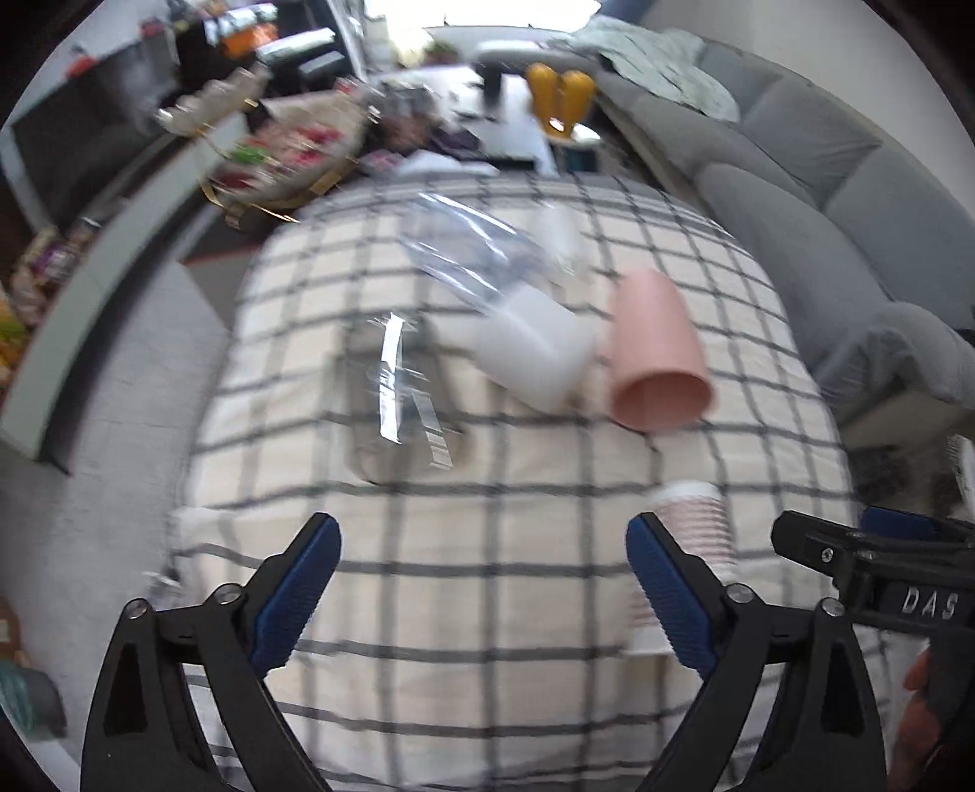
(1) In this frame rotated by 180 degrees, is the white cup at 533,348 to the right or left of the brown houndstooth paper cup at 688,510?
Solution: right
(2) Viewed upside down, would the brown houndstooth paper cup at 688,510 look higher in the photo than the white cup at 533,348?
Solution: yes
(3) If this photo were flipped upside down, would the brown houndstooth paper cup at 688,510 appear above the white cup at 533,348?
Solution: yes
(4) Which way in the image would the white cup at 533,348 need to slide to cover the brown houndstooth paper cup at 688,510, left or right?
Solution: right
